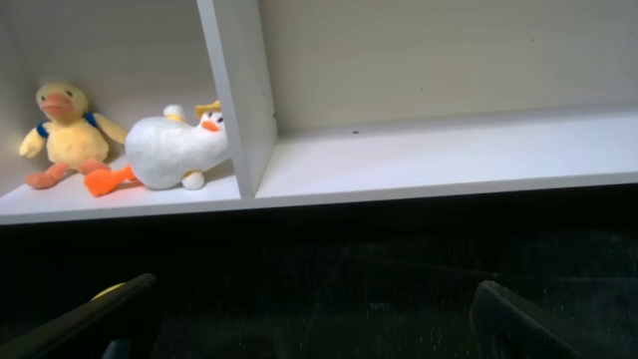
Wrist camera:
> Is the x-value of the yellow plush duck at (70, 134) larger than that of the white divider at (231, 21) in the image?
no
> Hauling the white divider at (231, 21) over to the yellow plush duck at (70, 134), which side of the white divider at (231, 21) is the leading side, left or right?
left
> If the photo were rotated a quarter turn counterclockwise, would the white plush duck at (175, 150) end up nearer the bottom or top?
bottom
